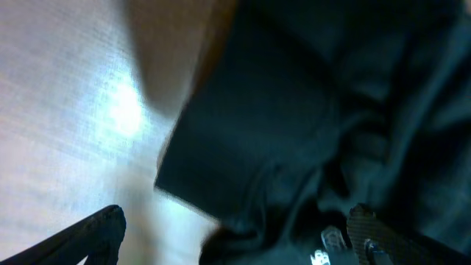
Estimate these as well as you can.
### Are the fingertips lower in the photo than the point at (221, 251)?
No.

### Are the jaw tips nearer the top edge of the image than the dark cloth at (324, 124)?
No.

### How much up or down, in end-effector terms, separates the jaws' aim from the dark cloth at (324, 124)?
Up 1.5 cm.

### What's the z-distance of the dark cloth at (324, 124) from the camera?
13.8 cm.

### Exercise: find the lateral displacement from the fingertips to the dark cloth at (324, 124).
Right 5.2 cm.

